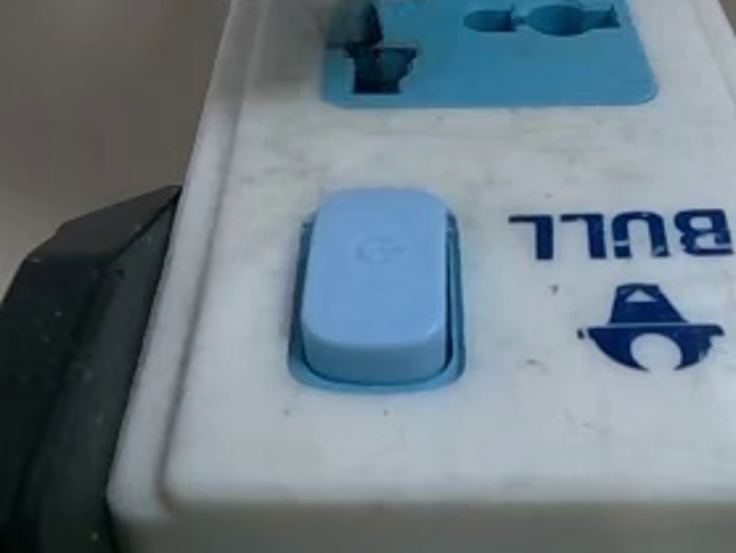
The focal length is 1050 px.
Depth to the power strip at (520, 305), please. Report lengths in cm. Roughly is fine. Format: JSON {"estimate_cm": 8}
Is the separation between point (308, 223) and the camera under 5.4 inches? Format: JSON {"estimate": true}
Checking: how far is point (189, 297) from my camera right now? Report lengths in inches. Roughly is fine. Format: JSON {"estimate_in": 3}
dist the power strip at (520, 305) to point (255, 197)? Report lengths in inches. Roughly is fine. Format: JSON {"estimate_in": 1}
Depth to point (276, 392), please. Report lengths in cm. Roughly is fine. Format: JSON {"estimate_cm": 8}
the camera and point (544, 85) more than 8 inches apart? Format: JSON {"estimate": false}
